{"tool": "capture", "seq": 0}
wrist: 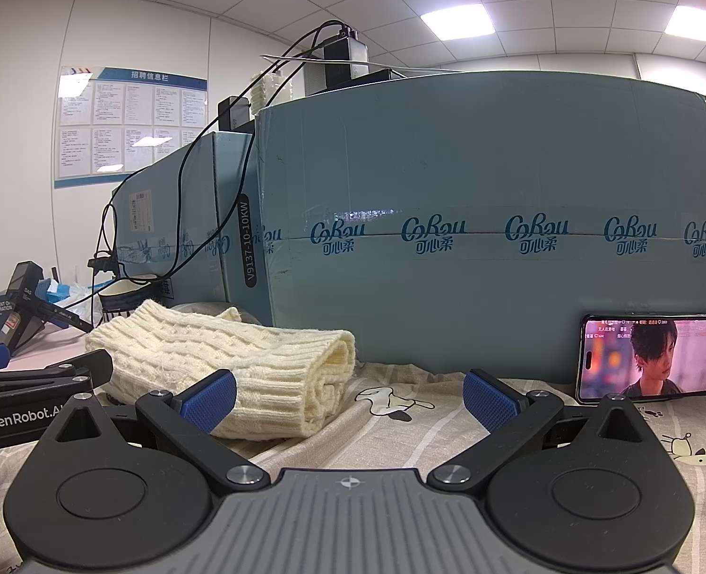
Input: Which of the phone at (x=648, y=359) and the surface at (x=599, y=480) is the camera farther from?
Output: The phone at (x=648, y=359)
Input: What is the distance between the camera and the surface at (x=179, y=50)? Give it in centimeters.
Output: 194.4cm
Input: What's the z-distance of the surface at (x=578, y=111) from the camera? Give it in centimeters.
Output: 21.8cm
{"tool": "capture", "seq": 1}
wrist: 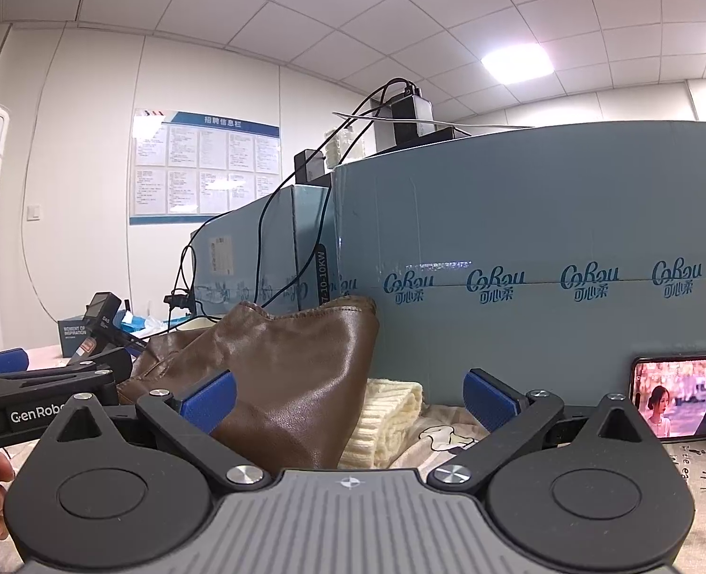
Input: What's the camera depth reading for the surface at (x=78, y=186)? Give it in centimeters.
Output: 155.7cm
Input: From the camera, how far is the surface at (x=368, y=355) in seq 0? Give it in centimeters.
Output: 33.3cm
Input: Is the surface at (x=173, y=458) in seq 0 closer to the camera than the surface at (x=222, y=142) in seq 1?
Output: Yep
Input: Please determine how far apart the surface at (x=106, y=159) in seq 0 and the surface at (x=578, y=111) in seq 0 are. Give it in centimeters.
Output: 233.4cm
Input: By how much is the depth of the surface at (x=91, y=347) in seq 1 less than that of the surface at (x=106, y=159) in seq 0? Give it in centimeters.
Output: 116.1cm
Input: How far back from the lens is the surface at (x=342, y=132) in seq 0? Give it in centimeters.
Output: 29.8cm
